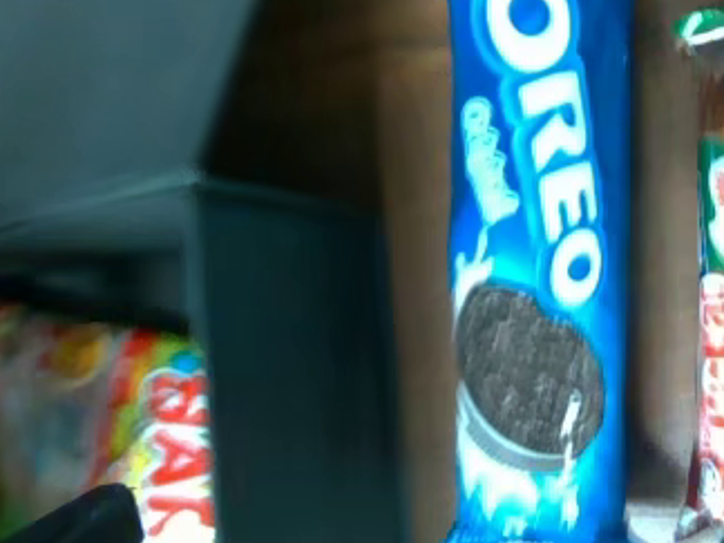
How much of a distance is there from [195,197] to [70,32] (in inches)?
4.01

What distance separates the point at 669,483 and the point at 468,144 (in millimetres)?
106

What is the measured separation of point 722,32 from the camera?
0.164 meters

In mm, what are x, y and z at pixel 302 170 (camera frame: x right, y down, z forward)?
(-19, -35, 255)

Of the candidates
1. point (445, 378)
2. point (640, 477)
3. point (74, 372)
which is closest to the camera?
point (640, 477)

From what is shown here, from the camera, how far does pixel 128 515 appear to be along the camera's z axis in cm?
9.7

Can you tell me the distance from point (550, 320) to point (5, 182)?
5.88 inches

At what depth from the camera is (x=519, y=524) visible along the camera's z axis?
0.167m

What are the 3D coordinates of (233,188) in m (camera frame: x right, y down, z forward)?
(-0.029, -0.019, 0.173)

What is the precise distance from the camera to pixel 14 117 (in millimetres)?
226

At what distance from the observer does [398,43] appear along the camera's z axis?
235 mm

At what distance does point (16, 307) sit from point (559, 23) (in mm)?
233

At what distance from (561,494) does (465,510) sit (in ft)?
0.083

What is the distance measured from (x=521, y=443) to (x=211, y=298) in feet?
0.257

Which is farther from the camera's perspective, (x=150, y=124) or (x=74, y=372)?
(x=74, y=372)

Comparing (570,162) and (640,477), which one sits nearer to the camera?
(570,162)

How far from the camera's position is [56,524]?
85 millimetres

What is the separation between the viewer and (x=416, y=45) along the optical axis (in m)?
0.231

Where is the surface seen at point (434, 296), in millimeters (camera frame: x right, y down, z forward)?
(23, 8, 227)

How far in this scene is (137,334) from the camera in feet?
0.893

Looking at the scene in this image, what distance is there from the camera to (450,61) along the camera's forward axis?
0.225m

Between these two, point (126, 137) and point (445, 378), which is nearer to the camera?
point (126, 137)

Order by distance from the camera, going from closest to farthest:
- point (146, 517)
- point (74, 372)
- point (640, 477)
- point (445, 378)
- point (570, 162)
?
point (570, 162) → point (640, 477) → point (445, 378) → point (146, 517) → point (74, 372)
